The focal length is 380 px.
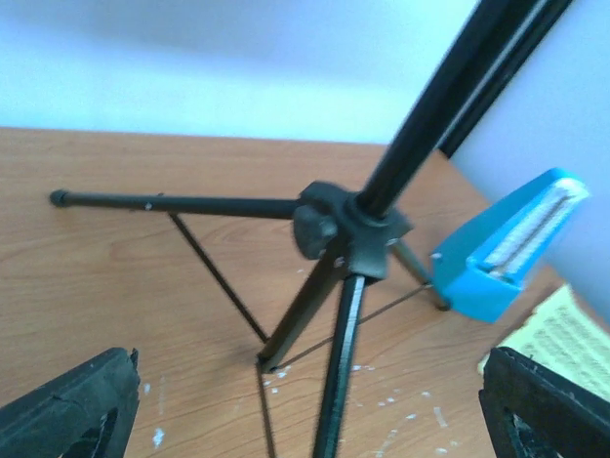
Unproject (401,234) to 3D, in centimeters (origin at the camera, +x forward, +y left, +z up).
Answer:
(21.4, -5.4, -0.3)

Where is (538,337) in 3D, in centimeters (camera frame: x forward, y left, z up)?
(52.6, -32.4, -15.1)

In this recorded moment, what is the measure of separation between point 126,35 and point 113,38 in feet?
0.04

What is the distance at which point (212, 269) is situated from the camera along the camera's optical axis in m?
0.40

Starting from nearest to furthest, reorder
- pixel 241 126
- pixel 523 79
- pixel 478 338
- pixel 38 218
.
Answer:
pixel 38 218
pixel 478 338
pixel 241 126
pixel 523 79

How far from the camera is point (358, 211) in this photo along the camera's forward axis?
0.20m

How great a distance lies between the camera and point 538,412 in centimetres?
7.1

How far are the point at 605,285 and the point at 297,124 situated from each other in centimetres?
59.5

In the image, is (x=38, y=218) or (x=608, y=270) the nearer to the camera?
(x=38, y=218)

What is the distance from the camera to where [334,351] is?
0.19m

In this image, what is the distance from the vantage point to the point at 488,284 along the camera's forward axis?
0.47m

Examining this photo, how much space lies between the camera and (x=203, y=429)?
29.3cm

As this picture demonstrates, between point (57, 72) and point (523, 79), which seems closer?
point (57, 72)

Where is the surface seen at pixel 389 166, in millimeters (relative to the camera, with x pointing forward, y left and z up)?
(181, -40, 30)

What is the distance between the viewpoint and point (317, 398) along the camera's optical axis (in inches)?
13.59

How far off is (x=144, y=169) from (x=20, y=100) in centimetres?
14.8

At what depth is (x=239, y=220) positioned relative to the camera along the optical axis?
0.47 metres

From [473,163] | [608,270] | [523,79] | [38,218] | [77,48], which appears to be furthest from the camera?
[473,163]

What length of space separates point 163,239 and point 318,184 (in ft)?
0.81

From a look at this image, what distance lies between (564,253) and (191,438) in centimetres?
71.1

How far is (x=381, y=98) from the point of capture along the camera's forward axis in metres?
0.67

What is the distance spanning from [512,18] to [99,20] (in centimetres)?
42.0

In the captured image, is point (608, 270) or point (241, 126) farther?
point (608, 270)
